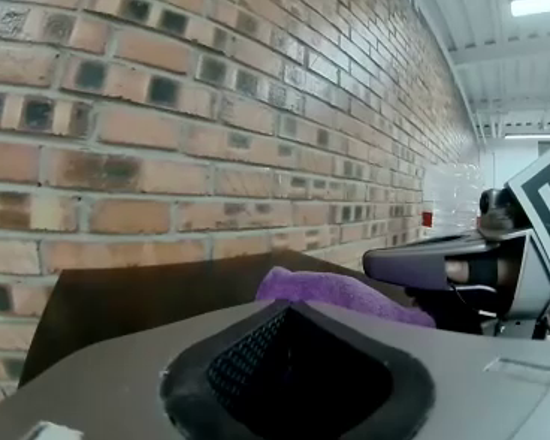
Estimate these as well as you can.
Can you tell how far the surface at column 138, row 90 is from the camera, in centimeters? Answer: 25.8
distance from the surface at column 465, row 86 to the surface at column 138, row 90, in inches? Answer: 158.4
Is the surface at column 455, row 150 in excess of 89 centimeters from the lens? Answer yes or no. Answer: yes
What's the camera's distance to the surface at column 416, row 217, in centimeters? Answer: 102.0
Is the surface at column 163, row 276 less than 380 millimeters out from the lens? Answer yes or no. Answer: yes
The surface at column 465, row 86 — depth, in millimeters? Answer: 2306
